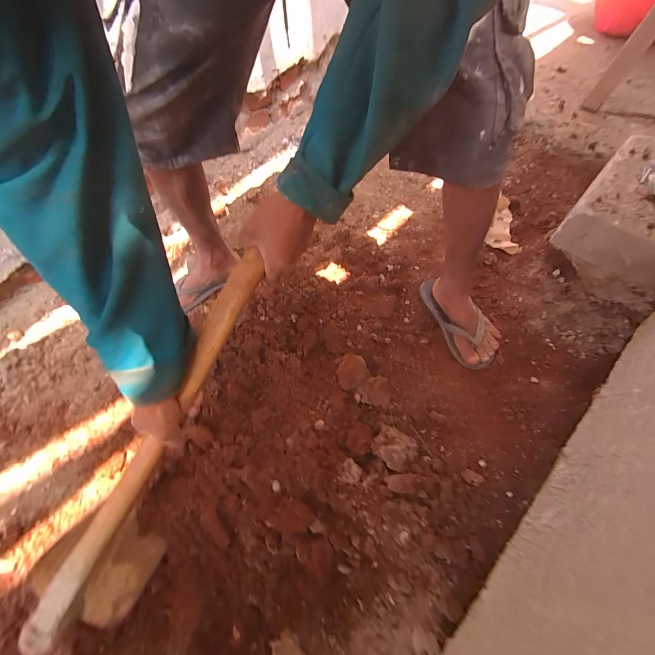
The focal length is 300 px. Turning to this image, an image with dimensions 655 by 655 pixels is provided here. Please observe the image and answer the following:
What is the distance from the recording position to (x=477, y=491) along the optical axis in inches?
22.29

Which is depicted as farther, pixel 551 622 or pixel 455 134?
pixel 455 134

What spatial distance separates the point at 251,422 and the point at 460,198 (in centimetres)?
61.0

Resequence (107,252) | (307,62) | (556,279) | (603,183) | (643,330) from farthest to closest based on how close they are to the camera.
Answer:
(307,62)
(556,279)
(603,183)
(643,330)
(107,252)

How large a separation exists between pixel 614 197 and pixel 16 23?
2.708 ft

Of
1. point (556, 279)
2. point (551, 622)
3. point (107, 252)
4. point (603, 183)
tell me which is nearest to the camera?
point (107, 252)

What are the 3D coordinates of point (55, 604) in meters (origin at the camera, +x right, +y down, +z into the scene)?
(-0.362, 0.368, 0.404)

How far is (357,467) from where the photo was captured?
54.7 centimetres

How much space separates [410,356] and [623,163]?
0.58 m

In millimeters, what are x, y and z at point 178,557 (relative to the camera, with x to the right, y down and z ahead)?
(-282, 434, 574)

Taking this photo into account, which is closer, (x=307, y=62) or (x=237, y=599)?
(x=237, y=599)

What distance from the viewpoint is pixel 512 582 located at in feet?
1.25

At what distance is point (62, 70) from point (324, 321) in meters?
0.62

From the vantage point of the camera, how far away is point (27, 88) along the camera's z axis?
0.17 m

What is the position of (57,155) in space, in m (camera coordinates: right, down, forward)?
(-0.173, -0.110, 0.195)

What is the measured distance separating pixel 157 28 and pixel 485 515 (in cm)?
86.3

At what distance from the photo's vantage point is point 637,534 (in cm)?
28.7

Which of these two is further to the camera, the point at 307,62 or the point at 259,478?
the point at 307,62

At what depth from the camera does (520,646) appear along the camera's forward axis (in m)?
0.31

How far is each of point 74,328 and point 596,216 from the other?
3.988ft

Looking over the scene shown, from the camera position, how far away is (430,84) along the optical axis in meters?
0.26

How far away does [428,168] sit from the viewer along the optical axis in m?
0.48

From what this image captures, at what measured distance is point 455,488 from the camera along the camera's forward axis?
573 millimetres
